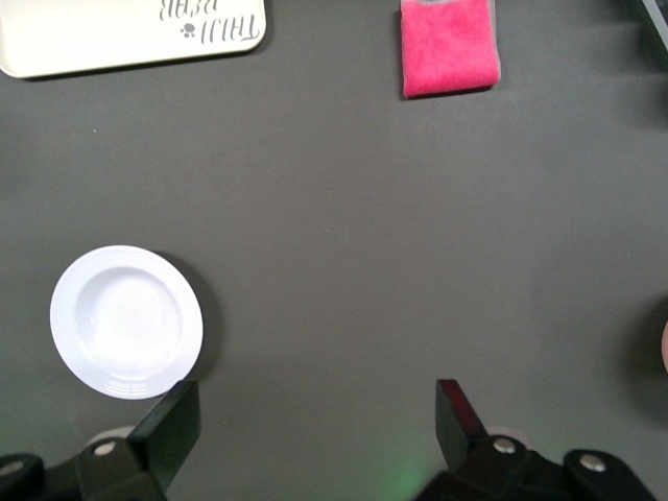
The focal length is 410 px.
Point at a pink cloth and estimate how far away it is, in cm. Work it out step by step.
Position in the image: (449, 41)
Edges: (402, 48), (495, 43)
Size in pixels = √((495 - 402)² + (48 - 43)²) = 93 px
Physical size ≈ 11.5 cm
Depth = focal length · physical size / size in pixels = 410 · 11.5 / 93 = 50.7 cm
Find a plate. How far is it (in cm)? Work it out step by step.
Position in the image: (126, 315)
Edges: (126, 246), (126, 398)
Size in pixels = 398 - 246 = 152 px
Physical size ≈ 21.9 cm
Depth = focal length · physical size / size in pixels = 410 · 21.9 / 152 = 59.1 cm
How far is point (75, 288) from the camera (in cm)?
56.4
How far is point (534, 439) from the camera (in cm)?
57.6
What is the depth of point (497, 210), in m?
0.543
